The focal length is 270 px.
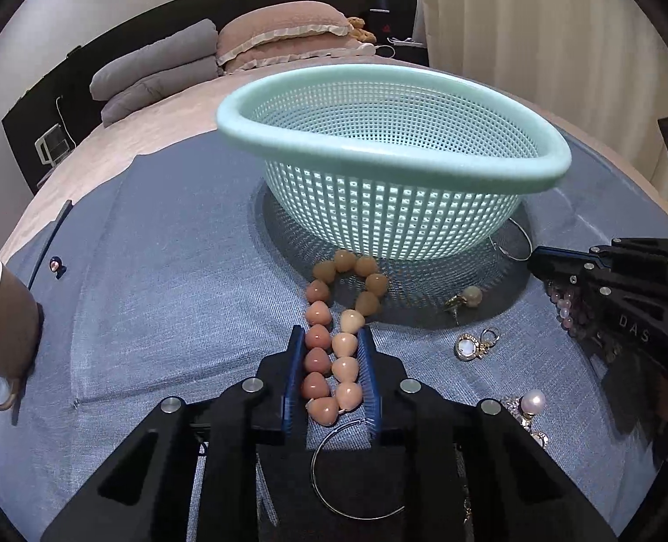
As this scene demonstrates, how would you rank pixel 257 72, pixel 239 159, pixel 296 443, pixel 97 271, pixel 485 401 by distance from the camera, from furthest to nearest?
pixel 257 72 → pixel 239 159 → pixel 97 271 → pixel 296 443 → pixel 485 401

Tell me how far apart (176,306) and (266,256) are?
6.0 centimetres

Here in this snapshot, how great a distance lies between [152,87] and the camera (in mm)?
754

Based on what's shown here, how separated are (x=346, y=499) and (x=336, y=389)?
47mm

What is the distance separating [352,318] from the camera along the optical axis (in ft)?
0.399

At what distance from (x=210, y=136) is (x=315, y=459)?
337 mm

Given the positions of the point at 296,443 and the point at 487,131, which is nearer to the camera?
the point at 296,443

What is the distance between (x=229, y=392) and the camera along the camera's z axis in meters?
0.073

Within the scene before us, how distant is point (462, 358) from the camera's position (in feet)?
0.357

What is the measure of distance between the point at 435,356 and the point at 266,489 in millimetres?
91

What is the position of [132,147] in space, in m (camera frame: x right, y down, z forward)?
(-0.370, -0.227, 0.356)

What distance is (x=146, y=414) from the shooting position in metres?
0.092

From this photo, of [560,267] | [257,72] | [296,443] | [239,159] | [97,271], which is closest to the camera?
[296,443]

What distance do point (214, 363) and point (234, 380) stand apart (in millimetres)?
14

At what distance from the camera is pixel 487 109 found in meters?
0.162

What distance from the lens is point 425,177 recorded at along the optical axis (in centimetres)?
7.0

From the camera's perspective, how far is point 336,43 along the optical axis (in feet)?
3.076

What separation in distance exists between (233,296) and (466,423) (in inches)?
4.77

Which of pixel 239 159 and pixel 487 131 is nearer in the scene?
pixel 487 131

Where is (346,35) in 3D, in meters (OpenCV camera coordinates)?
(0.068, -1.114, 0.920)

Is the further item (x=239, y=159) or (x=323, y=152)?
(x=239, y=159)

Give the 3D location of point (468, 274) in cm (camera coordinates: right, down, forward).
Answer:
(7.6, 0.2, 13.9)

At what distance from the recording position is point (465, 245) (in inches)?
4.82
